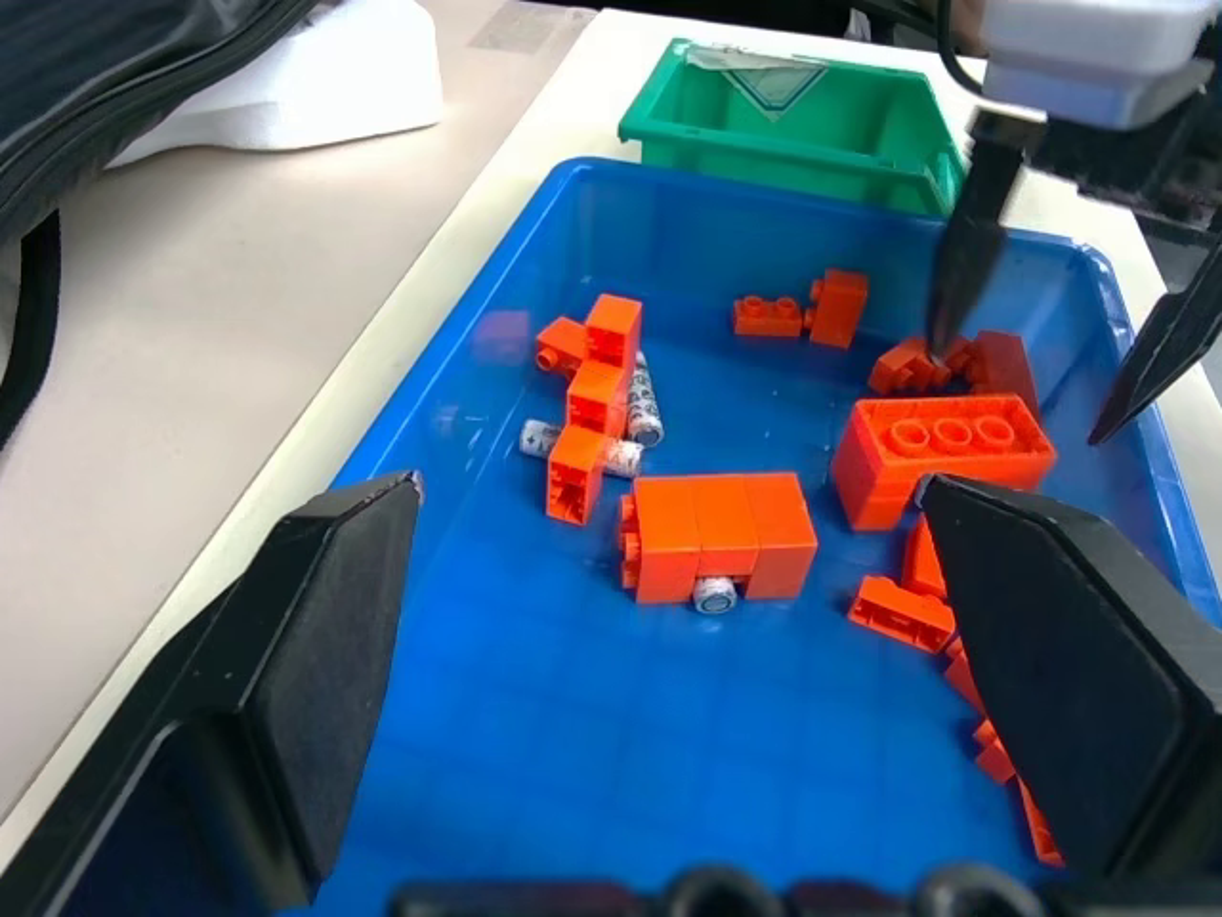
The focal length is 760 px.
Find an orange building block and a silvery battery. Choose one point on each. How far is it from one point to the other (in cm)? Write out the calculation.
Orange building block: at (986, 438), depth ≈ 24.6 cm
Silvery battery: at (646, 430), depth ≈ 29.1 cm
Gap across the image ≈ 10.9 cm
Depth gap = 29.1 − 24.6 = 4.5 cm
Straight-line distance = √(gap across the image² + depth gap²) = √(10.9² + 4.5²) = 11.8 cm
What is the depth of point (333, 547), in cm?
7.4
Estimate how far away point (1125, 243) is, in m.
0.42
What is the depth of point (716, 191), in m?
0.32
